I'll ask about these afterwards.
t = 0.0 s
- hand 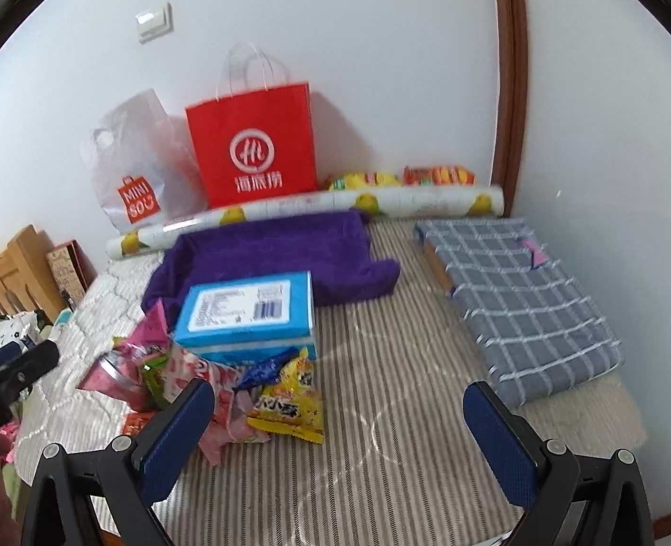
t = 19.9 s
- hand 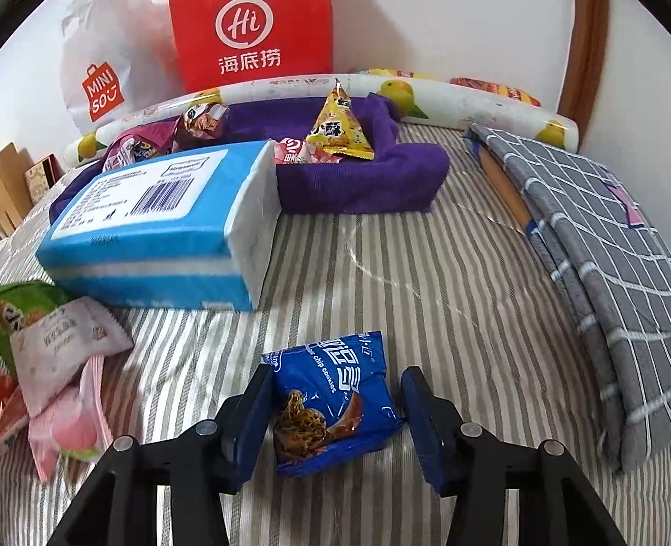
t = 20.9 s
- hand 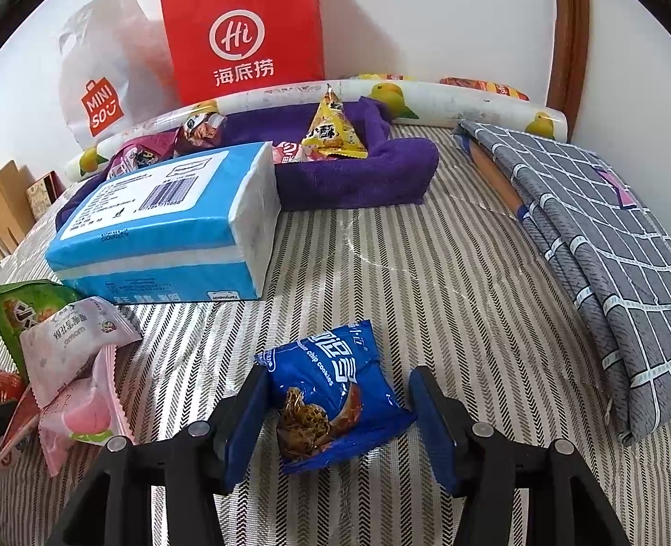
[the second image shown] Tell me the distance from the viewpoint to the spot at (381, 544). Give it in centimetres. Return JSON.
{"value_cm": 7.4}
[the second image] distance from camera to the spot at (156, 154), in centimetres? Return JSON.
{"value_cm": 22.0}
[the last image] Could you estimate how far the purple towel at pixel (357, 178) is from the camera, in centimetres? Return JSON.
{"value_cm": 19.1}
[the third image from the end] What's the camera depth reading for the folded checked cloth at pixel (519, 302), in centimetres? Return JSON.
{"value_cm": 32.9}
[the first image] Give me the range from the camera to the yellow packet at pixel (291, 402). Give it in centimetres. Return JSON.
{"value_cm": 23.4}
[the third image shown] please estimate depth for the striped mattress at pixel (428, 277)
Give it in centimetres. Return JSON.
{"value_cm": 16.1}
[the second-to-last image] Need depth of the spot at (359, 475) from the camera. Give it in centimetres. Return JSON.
{"value_cm": 9.4}
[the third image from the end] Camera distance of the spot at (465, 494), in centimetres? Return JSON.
{"value_cm": 18.2}
